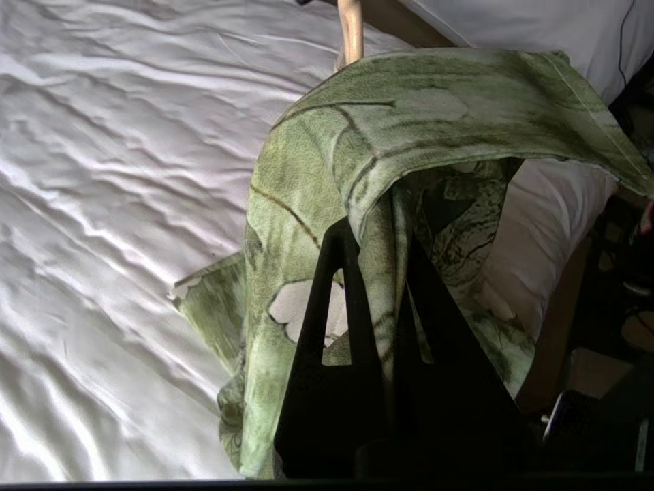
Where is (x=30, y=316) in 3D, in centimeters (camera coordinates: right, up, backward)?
(-30.5, -7.3, -44.9)

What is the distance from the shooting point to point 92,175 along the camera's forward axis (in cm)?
54.2

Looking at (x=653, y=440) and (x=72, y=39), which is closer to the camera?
(x=653, y=440)

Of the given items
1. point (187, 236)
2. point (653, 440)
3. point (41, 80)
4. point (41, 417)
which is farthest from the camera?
point (41, 80)

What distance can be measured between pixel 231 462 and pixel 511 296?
0.347m

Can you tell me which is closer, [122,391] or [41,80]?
[122,391]

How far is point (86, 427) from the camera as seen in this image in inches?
15.64

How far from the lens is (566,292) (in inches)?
21.92

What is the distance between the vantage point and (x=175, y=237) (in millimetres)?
502

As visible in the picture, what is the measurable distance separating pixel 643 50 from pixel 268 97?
996 millimetres

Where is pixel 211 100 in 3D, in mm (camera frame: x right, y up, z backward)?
(-160, 200, -613)

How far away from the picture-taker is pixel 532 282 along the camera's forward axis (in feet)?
1.726

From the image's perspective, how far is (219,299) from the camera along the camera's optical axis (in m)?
0.460

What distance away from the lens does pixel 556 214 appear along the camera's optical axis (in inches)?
23.05

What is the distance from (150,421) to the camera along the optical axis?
0.398 m

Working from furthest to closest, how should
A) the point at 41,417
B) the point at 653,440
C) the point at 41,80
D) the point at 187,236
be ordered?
the point at 41,80
the point at 187,236
the point at 41,417
the point at 653,440

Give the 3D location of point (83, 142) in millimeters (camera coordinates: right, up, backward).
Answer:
(-312, 132, -564)

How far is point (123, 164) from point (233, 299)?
0.784 feet

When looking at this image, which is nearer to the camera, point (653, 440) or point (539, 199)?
point (653, 440)

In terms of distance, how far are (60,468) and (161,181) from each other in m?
0.321

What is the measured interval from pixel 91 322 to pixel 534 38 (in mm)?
1130

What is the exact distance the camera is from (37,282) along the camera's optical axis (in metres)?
0.467

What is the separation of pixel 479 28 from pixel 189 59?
79.9cm
